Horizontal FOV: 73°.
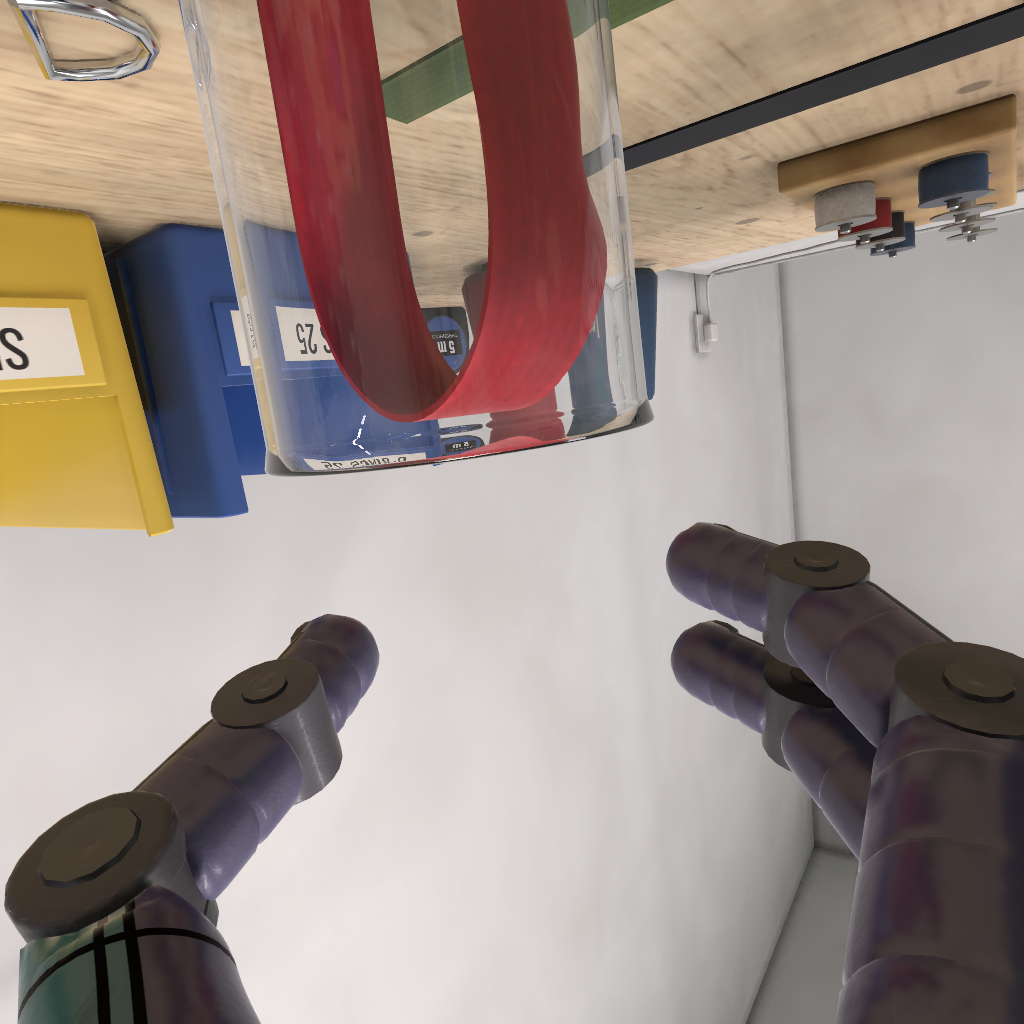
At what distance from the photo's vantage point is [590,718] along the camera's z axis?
3.797ft

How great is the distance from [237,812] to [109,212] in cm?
27.6

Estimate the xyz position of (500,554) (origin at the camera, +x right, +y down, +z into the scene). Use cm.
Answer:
(-1.6, 5.9, 95.7)

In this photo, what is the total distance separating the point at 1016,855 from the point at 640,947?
1.519m

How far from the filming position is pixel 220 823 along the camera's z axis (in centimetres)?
6.5

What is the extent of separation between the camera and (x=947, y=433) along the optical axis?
192.4 centimetres

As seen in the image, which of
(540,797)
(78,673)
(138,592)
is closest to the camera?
(78,673)

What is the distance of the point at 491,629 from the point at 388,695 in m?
0.198

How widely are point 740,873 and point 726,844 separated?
15.7cm

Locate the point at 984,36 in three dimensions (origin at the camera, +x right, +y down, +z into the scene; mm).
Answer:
(143, -144, 208)

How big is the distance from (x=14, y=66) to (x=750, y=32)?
18.4cm

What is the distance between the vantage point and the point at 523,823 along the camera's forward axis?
1000mm

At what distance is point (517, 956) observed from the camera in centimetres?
98.7

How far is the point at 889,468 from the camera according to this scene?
2.027 m

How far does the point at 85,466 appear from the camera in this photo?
31.2 centimetres

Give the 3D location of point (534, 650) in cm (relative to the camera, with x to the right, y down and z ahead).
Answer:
(3.4, 20.7, 102.4)

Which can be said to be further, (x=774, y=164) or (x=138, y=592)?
(x=138, y=592)

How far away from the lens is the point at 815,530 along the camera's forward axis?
2.187 m

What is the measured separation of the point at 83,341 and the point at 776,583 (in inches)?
10.56

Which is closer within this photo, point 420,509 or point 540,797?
point 420,509

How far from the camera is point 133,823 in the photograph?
0.060 meters

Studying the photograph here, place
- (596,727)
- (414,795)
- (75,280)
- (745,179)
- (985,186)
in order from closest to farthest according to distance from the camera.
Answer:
(75,280), (985,186), (745,179), (414,795), (596,727)

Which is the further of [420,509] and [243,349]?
[420,509]
